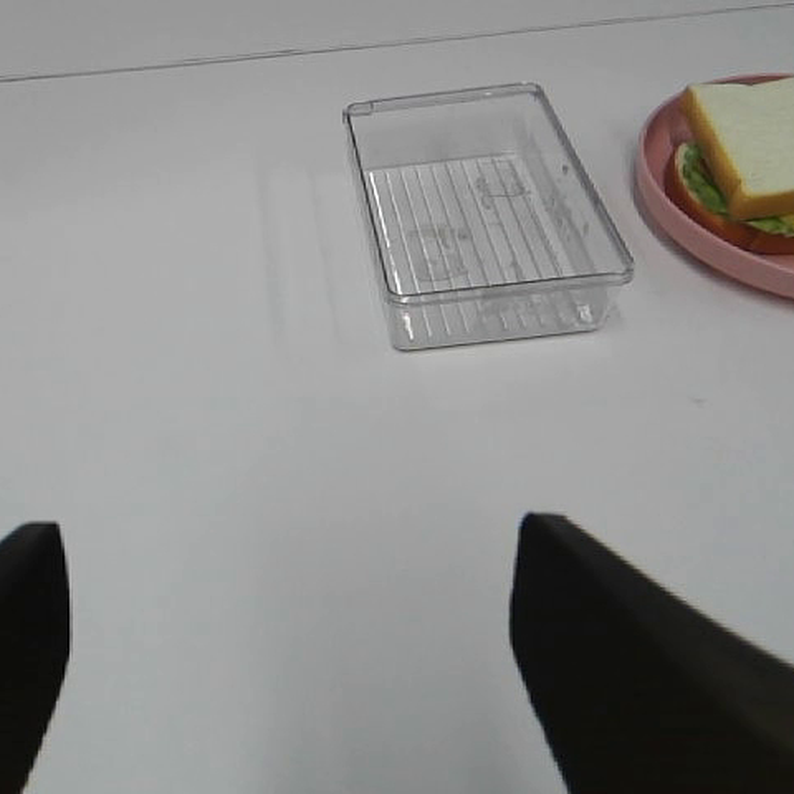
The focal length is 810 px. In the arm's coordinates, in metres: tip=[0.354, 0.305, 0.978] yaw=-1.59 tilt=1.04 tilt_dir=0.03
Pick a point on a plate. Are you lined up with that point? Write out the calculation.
Plate: at (791, 277)
Going straight down, the gripper lands: below the picture
Error right in the picture ≈ 0.269 m
Error up in the picture ≈ 0.270 m
Picture right, in the arm's axes = (cos(yaw), sin(yaw)) = (cos(-1.59), sin(-1.59)) = (-0.019, -1.000)
Picture up, in the arm's axes = (-sin(yaw), cos(yaw)) = (1.000, -0.019)
Move = error right × picture right + error up × picture up = 0.269 × (-0.019, -1.000) + 0.270 × (1.000, -0.019) = (0.265, -0.274) m
Goal = tip + move = (0.354, 0.305) + (0.265, -0.274) = (0.619, 0.031) m
Length of the move = √(0.265² + (-0.274)²) = 0.381 m
Lined up (within 0.02 m)? 0.381 ≥ 0.02, so no
